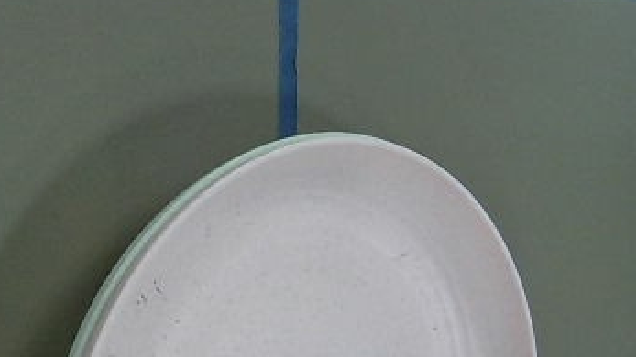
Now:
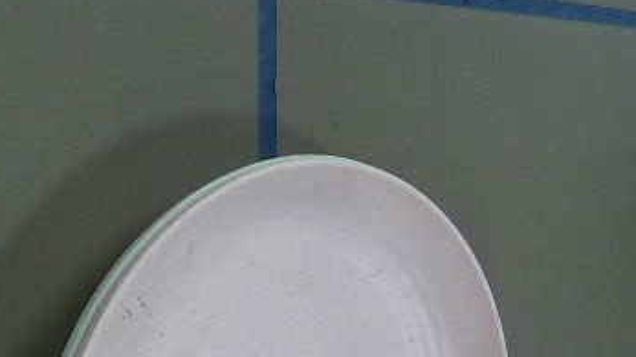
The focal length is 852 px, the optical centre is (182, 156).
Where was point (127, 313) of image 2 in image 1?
[142, 298]
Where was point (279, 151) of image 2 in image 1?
[299, 128]
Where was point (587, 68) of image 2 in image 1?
[617, 45]
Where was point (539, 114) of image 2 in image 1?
[568, 92]
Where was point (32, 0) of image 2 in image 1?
out of view
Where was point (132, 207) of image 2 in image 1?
[147, 187]
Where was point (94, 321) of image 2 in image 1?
[107, 306]
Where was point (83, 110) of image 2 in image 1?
[95, 84]
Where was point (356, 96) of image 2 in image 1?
[380, 71]
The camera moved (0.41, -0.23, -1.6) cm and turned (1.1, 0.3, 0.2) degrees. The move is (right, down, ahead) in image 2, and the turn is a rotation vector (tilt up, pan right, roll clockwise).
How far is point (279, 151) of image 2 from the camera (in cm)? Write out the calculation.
Same point in image 1: (299, 128)
Lens distortion: small
With the camera's turn undone = (299, 128) rotated by (-1.1, -0.3, -0.2) degrees = (294, 144)
Disparity in x = 294 - 279 = 15 px
Pixels from centre = 294 - 182 = 112 px
Depth = (focal length * move right - pixels from centre * move ahead) / disparity = (852 * 0.41 - 112 * (-1.6)) / 15 = (349.32 - (-179.2)) / 15 = 528.52 / 15 = 35.2 cm
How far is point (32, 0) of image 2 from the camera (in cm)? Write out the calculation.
Same point in image 1: out of view, so can't triangulate
Estimated depth ~ 29.5 cm
